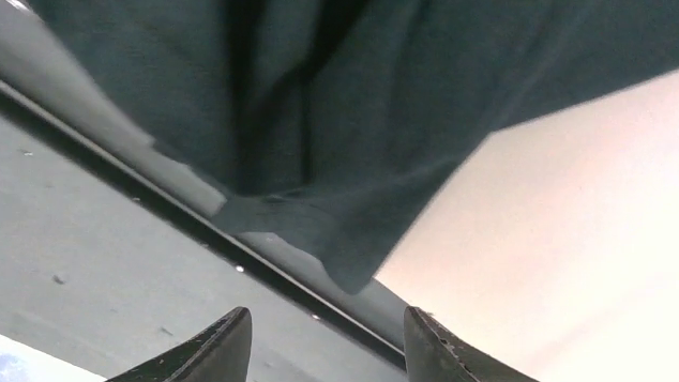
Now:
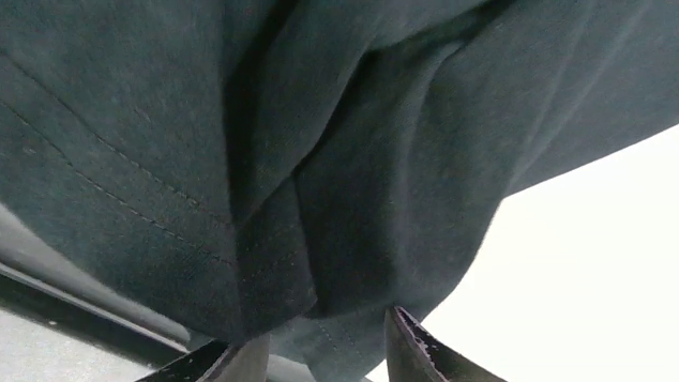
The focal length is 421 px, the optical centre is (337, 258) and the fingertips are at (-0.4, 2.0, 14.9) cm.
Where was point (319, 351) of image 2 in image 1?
[327, 249]
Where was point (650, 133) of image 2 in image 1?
out of view
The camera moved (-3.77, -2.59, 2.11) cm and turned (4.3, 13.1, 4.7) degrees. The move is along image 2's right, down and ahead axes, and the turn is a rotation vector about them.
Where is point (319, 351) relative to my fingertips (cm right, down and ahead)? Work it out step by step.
In image 1: (327, 249)
Lens distortion: small
With the camera's turn undone = (327, 249) rotated by (-4.3, -13.1, -4.7) degrees = (229, 286)
Disparity in x = 229 - 319 = -90 px
Pixels from centre = 229 - 337 = -108 px
Depth = (focal length * move right - pixels from centre * move ahead) / disparity = (421 * (-3.77) - (-108) * 2.11) / (-90) = (-1587.17 - (-227.88)) / (-90) = -1359.29 / (-90) = 15.1 cm
Right of the camera = (x - centre x) * depth / focal length = (319 - 337) * 15.1 / 421 = -0.6 cm
Down from the camera = (y - centre y) * depth / focal length = (351 - 258) * 15.1 / 421 = 3.3 cm
From the fingertips = (right, down, depth) - fingertips = (-0.6, 3.3, 15.1) - (-0.4, 2.0, 14.9) = (-0.2, 1.3, 0.2) cm
Would closing now pinch that exact spot? maybe
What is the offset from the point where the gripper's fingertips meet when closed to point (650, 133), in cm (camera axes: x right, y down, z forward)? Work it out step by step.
In image 1: out of view, so can't triangulate
Estimated depth ~ 16.6 cm
Right of the camera ~ 12.5 cm
Down from the camera ~ -5.0 cm
From the fingertips = (right, down, depth) - fingertips = (12.5, -5.0, 16.6) - (-0.4, 2.0, 14.9) = (12.9, -7.0, 1.7) cm
Would closing now pinch that exact spot? no
